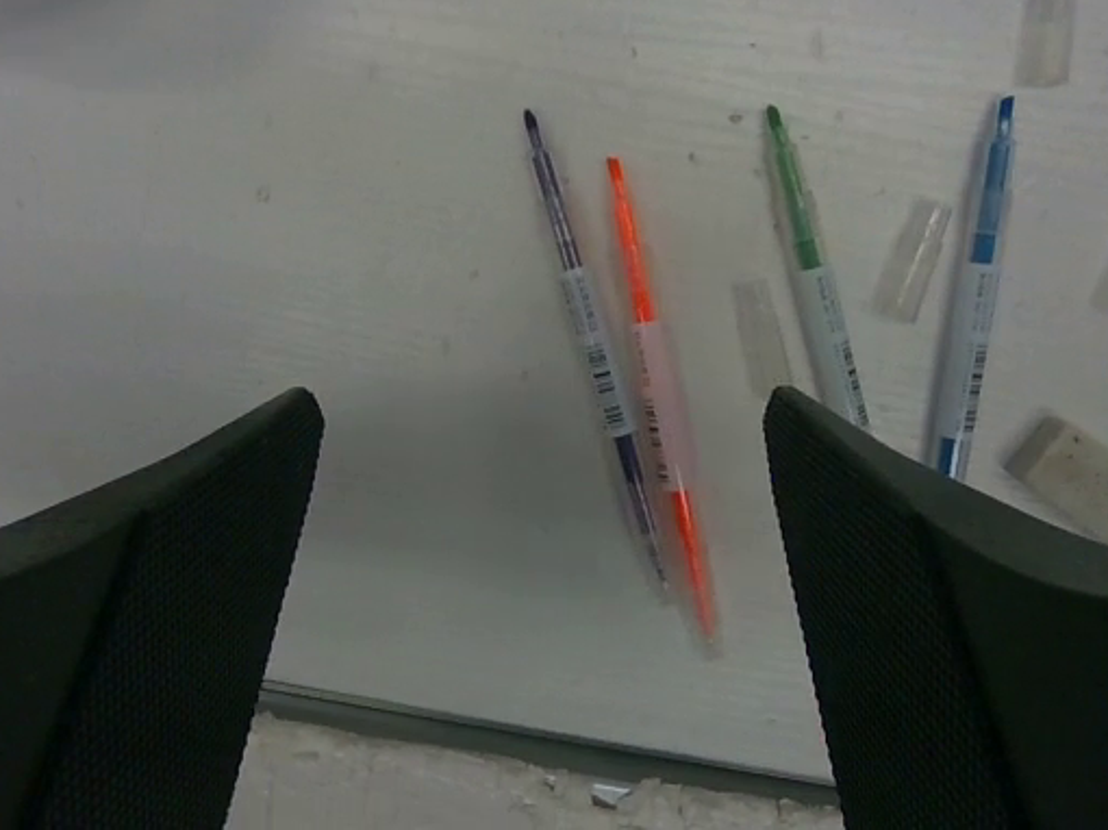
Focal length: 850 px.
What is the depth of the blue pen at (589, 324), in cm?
24.1
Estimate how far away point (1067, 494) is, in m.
0.23
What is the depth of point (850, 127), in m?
0.23
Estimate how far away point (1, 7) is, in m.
0.24
